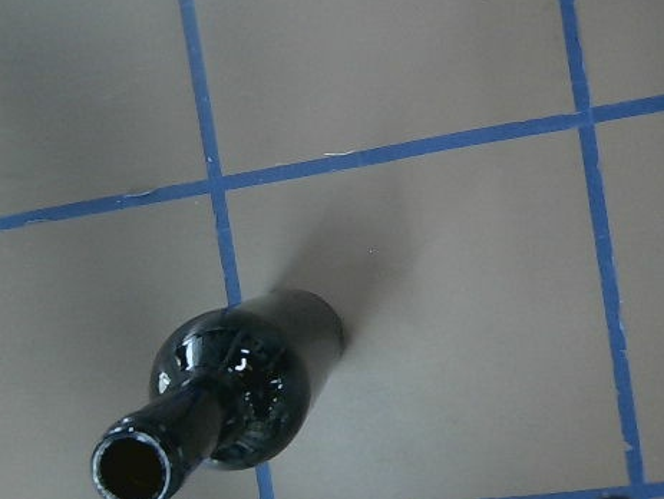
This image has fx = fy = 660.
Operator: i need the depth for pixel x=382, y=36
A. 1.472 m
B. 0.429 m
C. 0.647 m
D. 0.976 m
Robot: B
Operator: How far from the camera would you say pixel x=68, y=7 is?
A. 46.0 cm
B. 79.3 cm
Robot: A
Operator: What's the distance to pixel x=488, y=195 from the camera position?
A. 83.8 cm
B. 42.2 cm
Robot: B
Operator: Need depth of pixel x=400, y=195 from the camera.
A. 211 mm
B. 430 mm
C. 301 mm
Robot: B
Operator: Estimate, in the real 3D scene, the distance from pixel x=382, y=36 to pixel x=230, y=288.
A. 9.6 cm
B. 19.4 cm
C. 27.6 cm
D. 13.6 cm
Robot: B
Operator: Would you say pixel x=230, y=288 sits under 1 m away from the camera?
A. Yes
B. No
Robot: A
